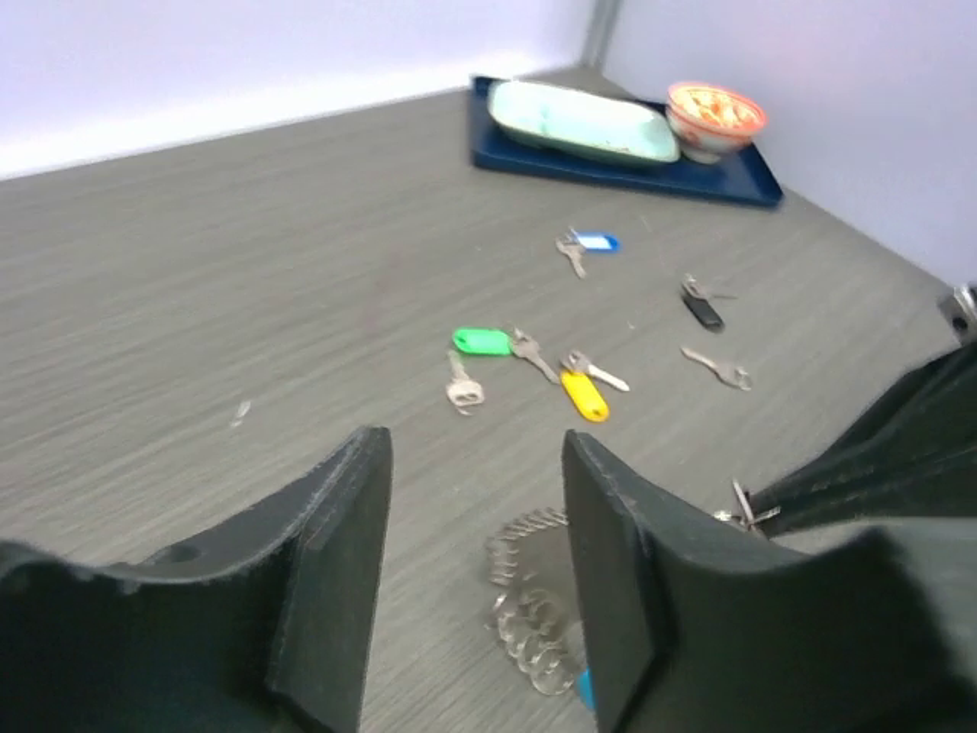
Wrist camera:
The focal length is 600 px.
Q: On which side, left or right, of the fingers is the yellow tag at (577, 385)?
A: right
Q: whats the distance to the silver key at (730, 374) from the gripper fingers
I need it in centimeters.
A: 38.2 cm
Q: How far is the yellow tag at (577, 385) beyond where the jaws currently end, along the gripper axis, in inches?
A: 7.5 in
